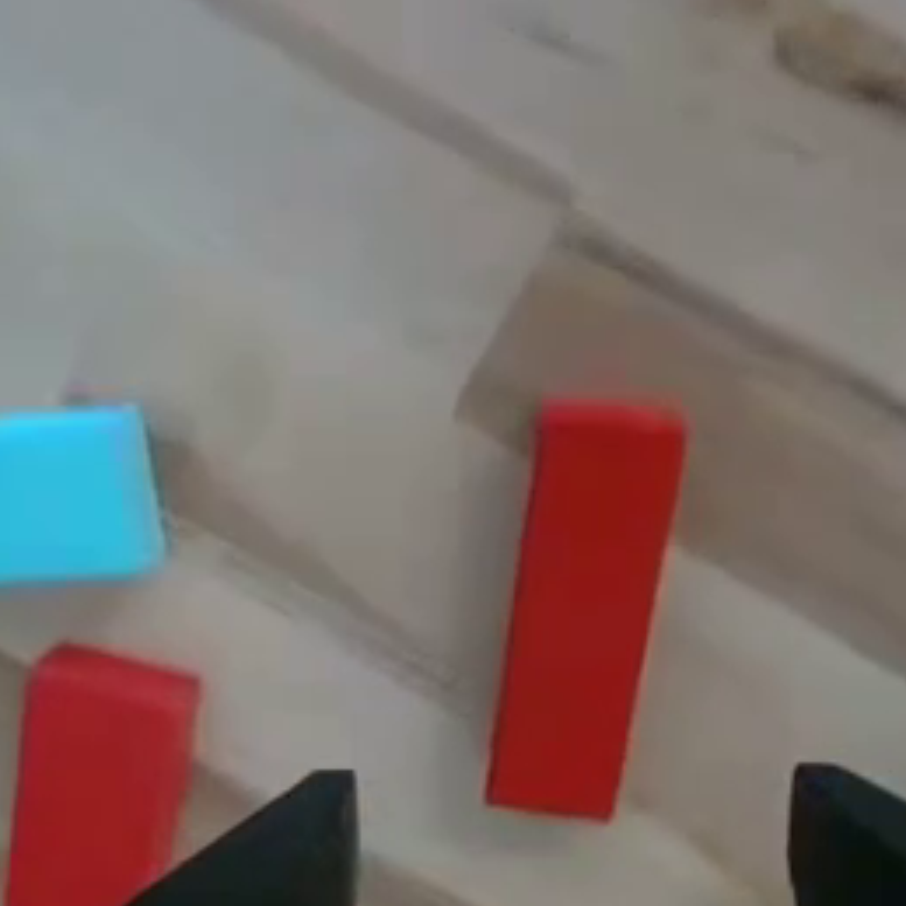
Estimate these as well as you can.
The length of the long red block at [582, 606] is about 7.9 cm.
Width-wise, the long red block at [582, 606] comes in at 2.5 cm.
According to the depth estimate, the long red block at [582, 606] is 20.4 cm from the camera.
